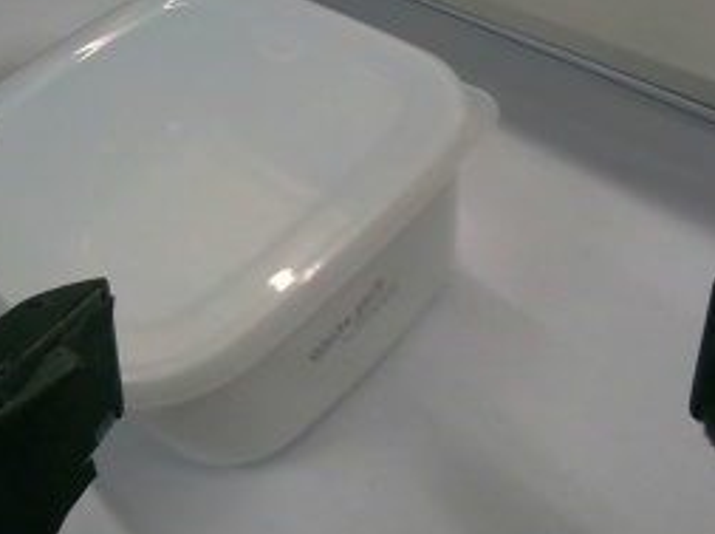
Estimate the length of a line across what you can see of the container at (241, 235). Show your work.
True size ≈ 13.0 cm
Edges: (71, 39), (397, 335)
Size in pixels = sqrt((397 - 71)^2 + (335 - 39)^2) = 440 px
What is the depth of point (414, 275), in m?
0.170
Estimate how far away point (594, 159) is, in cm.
21.1
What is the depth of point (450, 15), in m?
0.269
